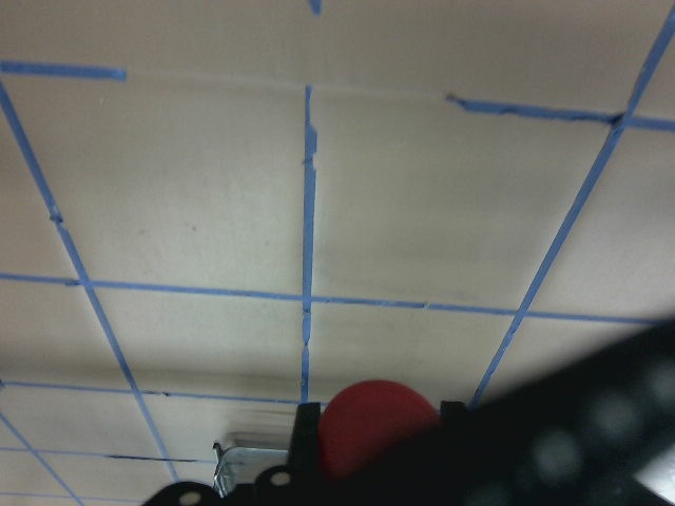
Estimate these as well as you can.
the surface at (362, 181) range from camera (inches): 16.7
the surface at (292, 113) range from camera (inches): 15.0
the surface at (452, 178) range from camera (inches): 16.5
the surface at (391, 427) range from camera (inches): 5.1
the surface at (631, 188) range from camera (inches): 16.6
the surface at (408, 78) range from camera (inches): 14.1
